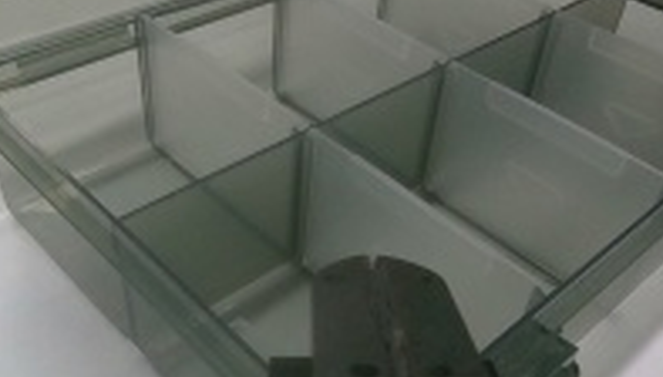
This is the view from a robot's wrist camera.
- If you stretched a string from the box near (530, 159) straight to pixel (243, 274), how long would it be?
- The box near (530, 159) and pixel (243, 274) are 7.4cm apart.
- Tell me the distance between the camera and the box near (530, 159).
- The range from the camera to the box near (530, 159) is 18.1cm.
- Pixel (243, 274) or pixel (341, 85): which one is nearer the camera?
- Between pixel (243, 274) and pixel (341, 85), the one more in the foreground is pixel (243, 274).
